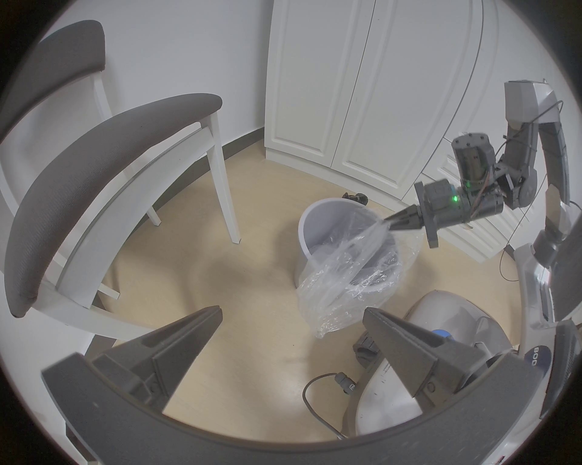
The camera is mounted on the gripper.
> From this vantage point, how far off is pixel (380, 197)? I need it in cm.
74.3
> Which is closest to the camera between pixel (267, 286) and pixel (289, 120)?
pixel (267, 286)
> In terms of depth, which comes first from the camera: pixel (306, 332) or pixel (285, 183)?
pixel (306, 332)
